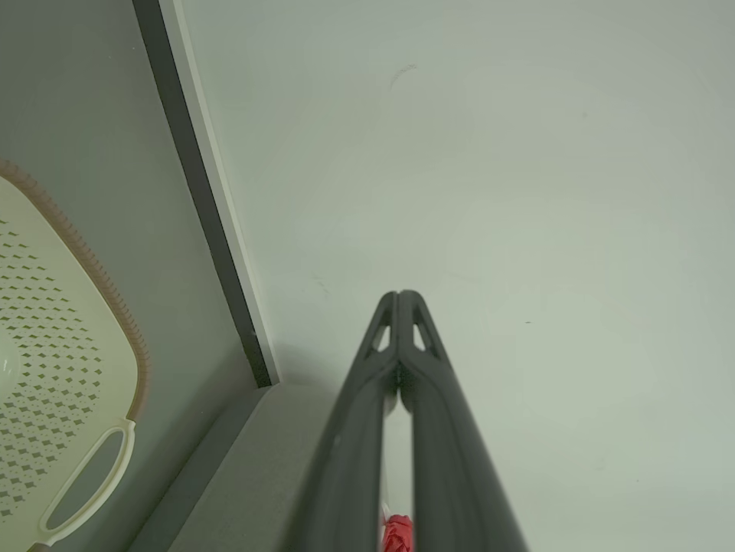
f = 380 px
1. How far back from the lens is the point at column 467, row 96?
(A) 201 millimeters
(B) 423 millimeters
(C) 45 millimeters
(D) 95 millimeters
(B) 423 millimeters
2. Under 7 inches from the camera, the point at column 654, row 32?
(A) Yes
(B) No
(B) No
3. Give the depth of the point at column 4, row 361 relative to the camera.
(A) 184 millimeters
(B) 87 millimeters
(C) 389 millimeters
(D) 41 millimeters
(C) 389 millimeters
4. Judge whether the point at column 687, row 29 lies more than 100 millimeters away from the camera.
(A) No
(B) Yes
(B) Yes
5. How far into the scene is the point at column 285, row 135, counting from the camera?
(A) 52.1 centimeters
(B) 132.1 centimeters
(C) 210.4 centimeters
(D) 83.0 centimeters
(A) 52.1 centimeters
